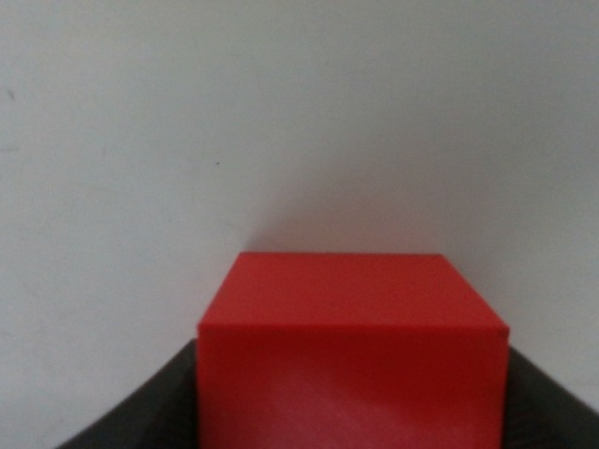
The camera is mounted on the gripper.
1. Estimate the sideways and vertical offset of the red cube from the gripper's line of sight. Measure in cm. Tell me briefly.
Adjust 0.0 cm right and 2.1 cm up.
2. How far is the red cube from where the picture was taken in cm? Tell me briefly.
Estimated at 9.3 cm.
